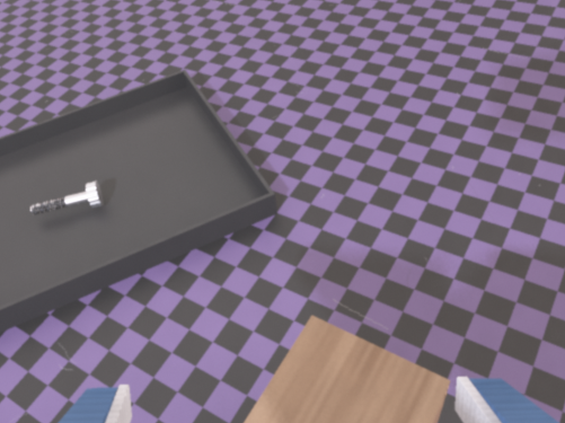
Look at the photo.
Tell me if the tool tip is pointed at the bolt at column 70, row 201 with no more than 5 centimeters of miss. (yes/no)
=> No
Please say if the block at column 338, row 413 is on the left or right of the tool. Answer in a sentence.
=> The block at column 338, row 413 lies to the gripper's right.
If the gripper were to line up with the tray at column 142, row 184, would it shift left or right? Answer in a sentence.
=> The tray at column 142, row 184 lies to the gripper's left.
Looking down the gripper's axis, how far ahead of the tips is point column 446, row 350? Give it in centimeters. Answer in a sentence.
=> Measured along the approach axis, the fingertips are short of point column 446, row 350 by 9.8 centimeters.
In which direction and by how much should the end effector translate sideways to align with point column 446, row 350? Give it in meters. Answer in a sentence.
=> The horizontal offset in the image from the tool tip to point column 446, row 350 is 0.074 meters to the right.
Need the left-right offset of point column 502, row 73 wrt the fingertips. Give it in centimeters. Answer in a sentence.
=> The left/right displacement of point column 502, row 73 relative to the tool tip is 15.4 centimeters to the right.
